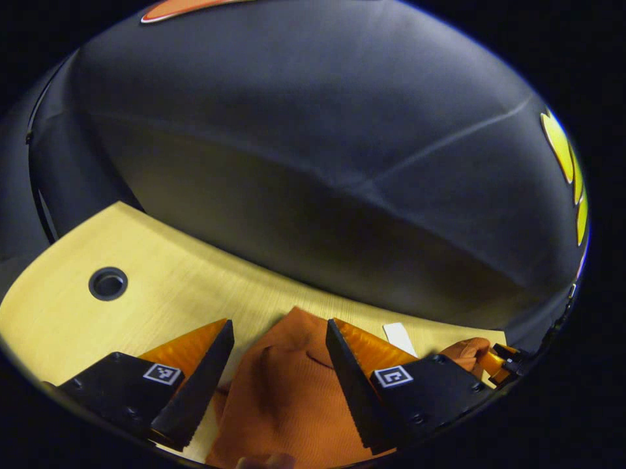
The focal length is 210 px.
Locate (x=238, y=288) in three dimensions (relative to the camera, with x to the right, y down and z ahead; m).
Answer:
(-0.107, 0.090, 0.282)

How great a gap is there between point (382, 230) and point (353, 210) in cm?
4.1

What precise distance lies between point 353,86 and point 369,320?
36.2 centimetres

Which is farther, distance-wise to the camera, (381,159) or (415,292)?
(415,292)

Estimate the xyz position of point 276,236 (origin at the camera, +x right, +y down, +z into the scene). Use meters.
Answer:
(-0.040, 0.003, 0.226)

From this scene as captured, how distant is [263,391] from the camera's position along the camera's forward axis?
167 millimetres

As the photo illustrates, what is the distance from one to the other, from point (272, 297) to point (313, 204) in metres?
0.182

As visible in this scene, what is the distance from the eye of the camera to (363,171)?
0.164 m

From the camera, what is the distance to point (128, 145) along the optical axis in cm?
14.8

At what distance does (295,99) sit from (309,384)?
333mm

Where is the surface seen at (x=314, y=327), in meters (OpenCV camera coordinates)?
(0.006, 0.150, 0.268)

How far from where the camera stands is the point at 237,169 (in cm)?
17.1

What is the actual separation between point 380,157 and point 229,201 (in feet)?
0.500

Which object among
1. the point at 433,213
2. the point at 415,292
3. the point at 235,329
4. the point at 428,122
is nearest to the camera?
the point at 428,122

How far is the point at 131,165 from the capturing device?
6.87 inches

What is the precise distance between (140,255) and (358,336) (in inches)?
12.69

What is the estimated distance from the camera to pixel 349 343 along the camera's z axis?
110mm

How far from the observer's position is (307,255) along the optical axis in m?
0.240

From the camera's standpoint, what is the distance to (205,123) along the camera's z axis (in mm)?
139

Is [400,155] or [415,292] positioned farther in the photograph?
[415,292]

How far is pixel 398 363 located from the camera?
83 mm

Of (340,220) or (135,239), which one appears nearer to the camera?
(340,220)

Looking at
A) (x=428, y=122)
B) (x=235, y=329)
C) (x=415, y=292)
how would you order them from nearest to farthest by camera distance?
(x=428, y=122)
(x=235, y=329)
(x=415, y=292)
